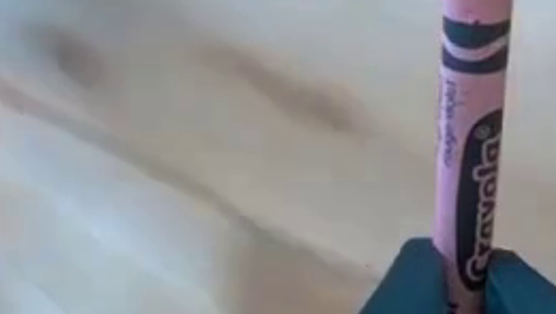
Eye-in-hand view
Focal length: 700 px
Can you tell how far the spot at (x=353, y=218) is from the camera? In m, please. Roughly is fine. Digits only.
0.18

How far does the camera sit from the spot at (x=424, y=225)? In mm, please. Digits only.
164

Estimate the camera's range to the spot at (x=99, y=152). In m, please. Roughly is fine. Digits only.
0.28

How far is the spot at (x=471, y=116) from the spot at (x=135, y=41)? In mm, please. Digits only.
177

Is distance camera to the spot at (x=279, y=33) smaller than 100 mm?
nope

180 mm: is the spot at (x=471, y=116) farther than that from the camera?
nope

